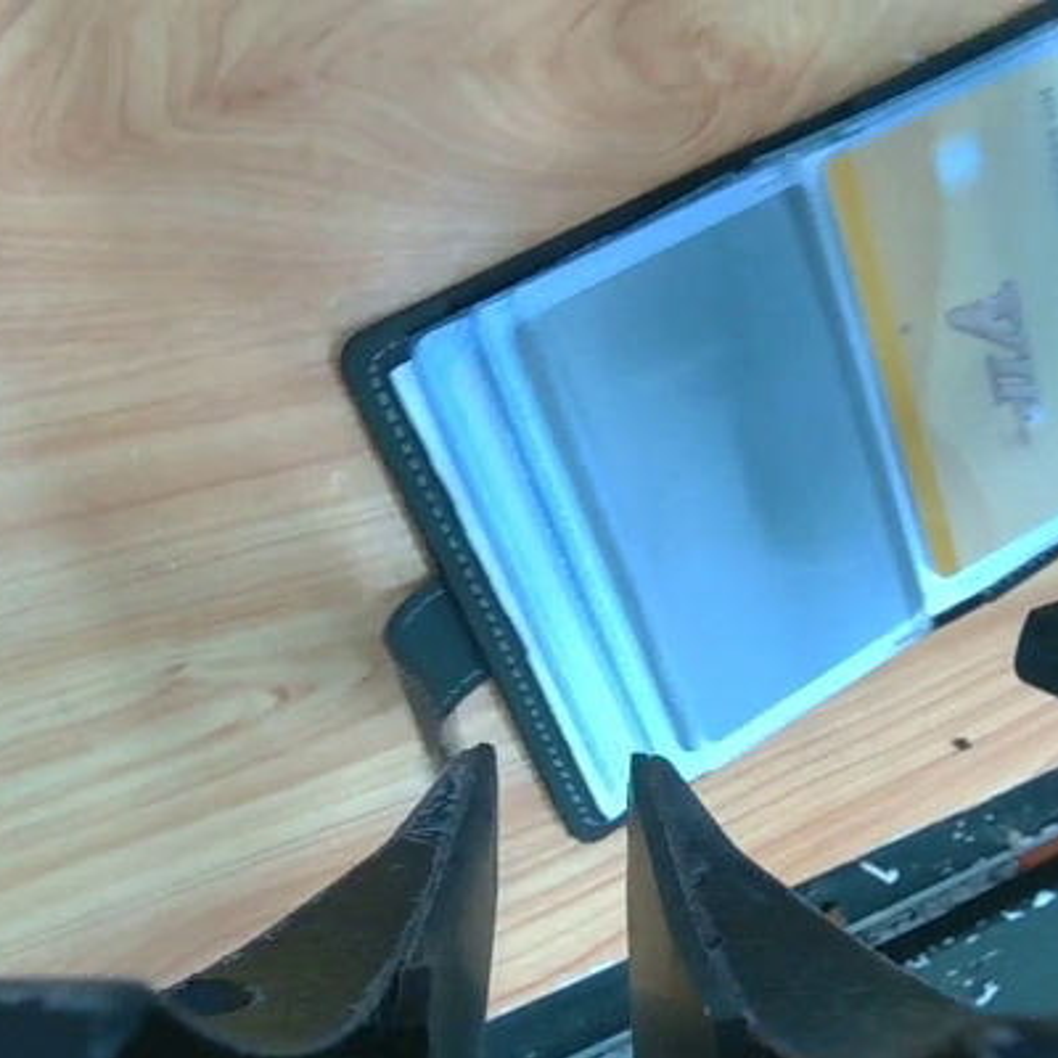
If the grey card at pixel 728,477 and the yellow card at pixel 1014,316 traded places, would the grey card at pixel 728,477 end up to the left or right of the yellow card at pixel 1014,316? right
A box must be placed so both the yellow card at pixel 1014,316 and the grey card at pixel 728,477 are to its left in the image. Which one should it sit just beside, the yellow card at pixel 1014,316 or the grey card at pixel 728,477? the yellow card
